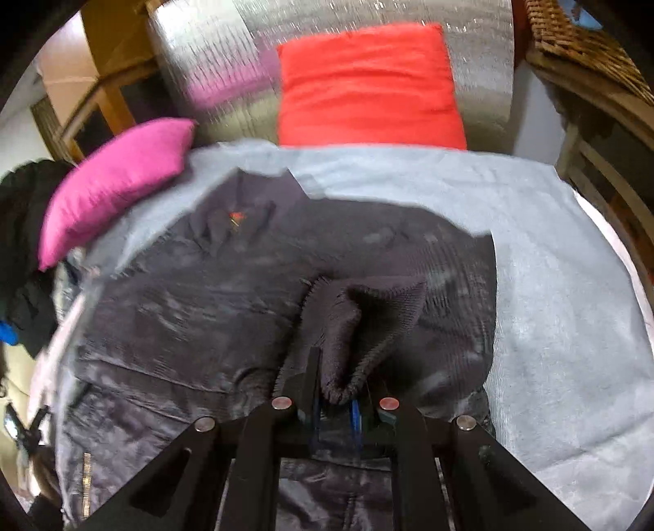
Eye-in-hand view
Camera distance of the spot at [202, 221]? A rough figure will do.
31 cm

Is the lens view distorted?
Yes, the wide-angle view looks curved, with dark corners.

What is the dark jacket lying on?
The dark jacket is lying on a light grey-blue sheet.

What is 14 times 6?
14 times 6 is 84.

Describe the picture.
A black gripper reaches over a dark jacket spread on a pale sheet, with a red pillow and a pink pillow behind it and wooden and wicker furniture around the edges.

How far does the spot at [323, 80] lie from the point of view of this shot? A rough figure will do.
41 cm

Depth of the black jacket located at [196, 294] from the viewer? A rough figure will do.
25 cm

